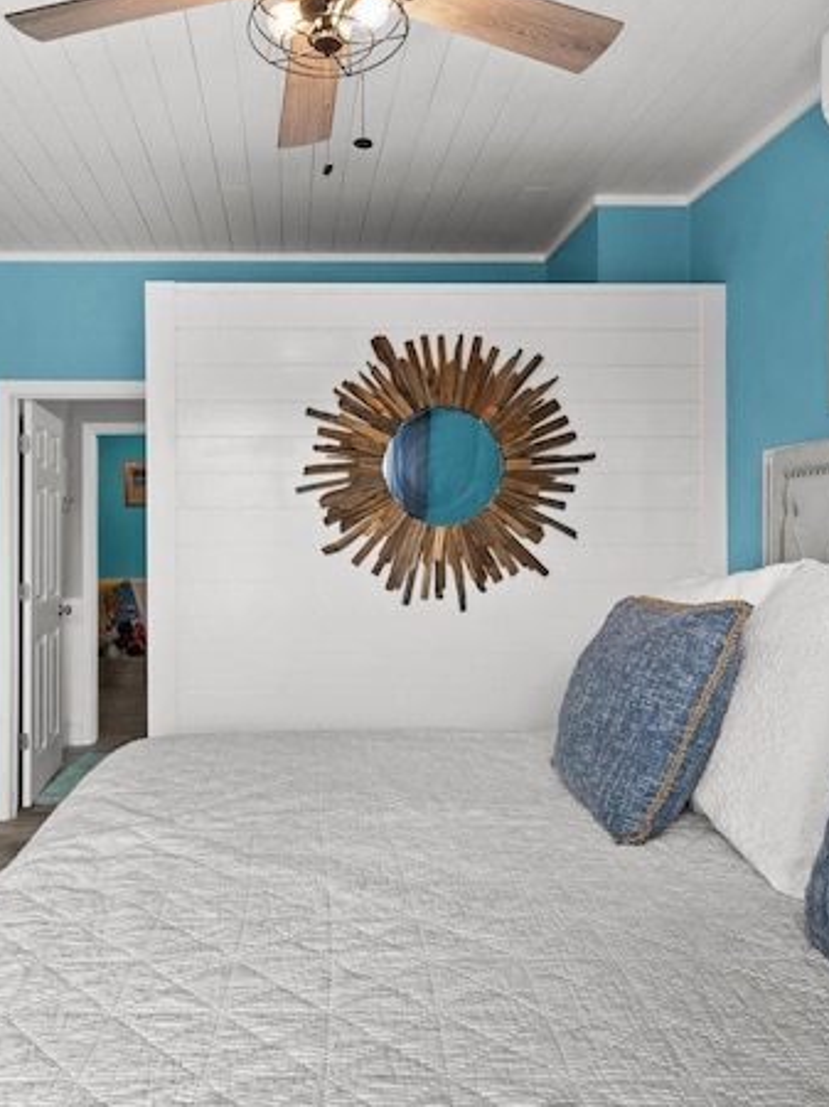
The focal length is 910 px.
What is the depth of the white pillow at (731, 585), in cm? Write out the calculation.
Edges: (656, 596), (798, 568)
Actual size ≈ 30.3 cm
Apparent size = √((798 - 656)² + (596 - 568)²) = 145 px
Depth = focal length × actual size / apparent size = 910 × 30.3 / 145 = 190.2 cm
